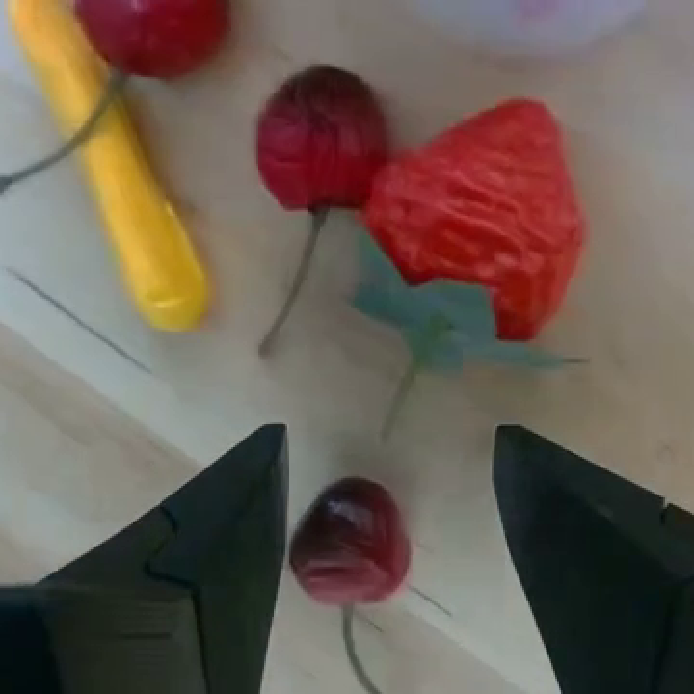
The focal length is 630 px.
Horizontally, the dark red cherry @ (347, 546) is offset from the gripper to the left.
From the current fingertip position, the strawberry @ (484, 193) is reached by moving 0.7 centimeters right, 4.6 centimeters up and 1.5 centimeters back.
The estimated depth of the dark red cherry @ (347, 546) from the camera is 10.8 centimeters.
